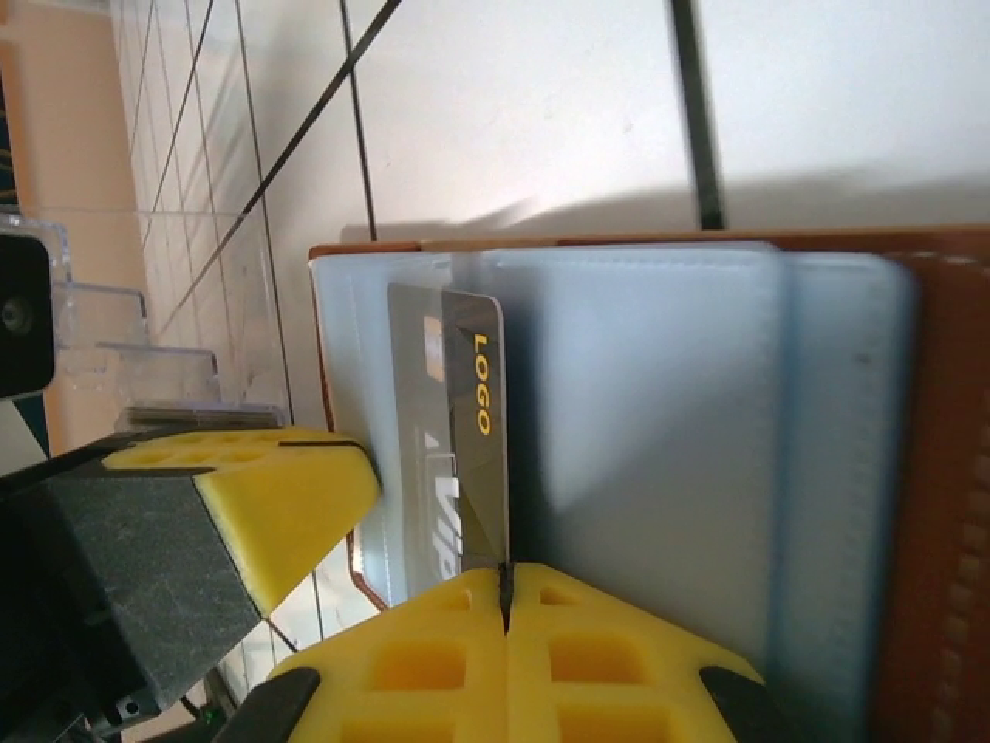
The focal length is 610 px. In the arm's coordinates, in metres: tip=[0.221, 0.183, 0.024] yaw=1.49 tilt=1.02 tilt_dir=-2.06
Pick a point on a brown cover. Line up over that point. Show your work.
Brown cover: at (947, 466)
Spot straight below the gripper: (590, 575)
Offset right in the picture ≈ 0.051 m
Offset up in the picture ≈ 0.030 m
Picture right, in the arm's axes = (cos(yaw), sin(yaw)) = (cos(1.49), sin(1.49)) = (0.081, 0.997)
Picture up, in the arm's axes = (-sin(yaw), cos(yaw)) = (-0.997, 0.081)
Move = offset right × picture right + offset up × picture up = 0.051 × (0.081, 0.997) + 0.030 × (-0.997, 0.081) = (-0.026, 0.053) m
Target = tip + move = (0.221, 0.183) + (-0.026, 0.053) = (0.195, 0.236) m
Length of the move = √((-0.026)² + 0.053²) = 0.059 m
Lined up before moving (within 0.02 m)? 0.059 ≥ 0.02, so no
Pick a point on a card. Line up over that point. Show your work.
Card: at (477, 449)
Spot straight below the gripper: (590, 575)
Offset right in the picture ≈ -0.005 m
Offset up in the picture ≈ 0.024 m
Picture right, in the arm's axes = (cos(yaw), sin(yaw)) = (cos(1.49), sin(1.49)) = (0.081, 0.997)
Picture up, in the arm's axes = (-sin(yaw), cos(yaw)) = (-0.997, 0.081)
Move = offset right × picture right + offset up × picture up = -0.005 × (0.081, 0.997) + 0.024 × (-0.997, 0.081) = (-0.024, -0.003) m
Target = tip + move = (0.221, 0.183) + (-0.024, -0.003) = (0.197, 0.180) m
Length of the move = √((-0.024)² + (-0.003)²) = 0.024 m
Lined up before moving (within 0.02 m)? 0.024 ≥ 0.02, so no
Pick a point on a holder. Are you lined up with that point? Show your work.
Holder: at (93, 332)
Spot straight below the gripper: (590, 575)
Offset right in the picture ≈ -0.189 m
Offset up in the picture ≈ 0.039 m
Picture right, in the arm's axes = (cos(yaw), sin(yaw)) = (cos(1.49), sin(1.49)) = (0.081, 0.997)
Picture up, in the arm's axes = (-sin(yaw), cos(yaw)) = (-0.997, 0.081)
Move = offset right × picture right + offset up × picture up = -0.189 × (0.081, 0.997) + 0.039 × (-0.997, 0.081) = (-0.054, -0.185) m
Target = tip + move = (0.221, 0.183) + (-0.054, -0.185) = (0.167, -0.002) m
Length of the move = √((-0.054)² + (-0.185)²) = 0.193 m
Lined up (within 0.02 m)? 0.193 ≥ 0.02, so no
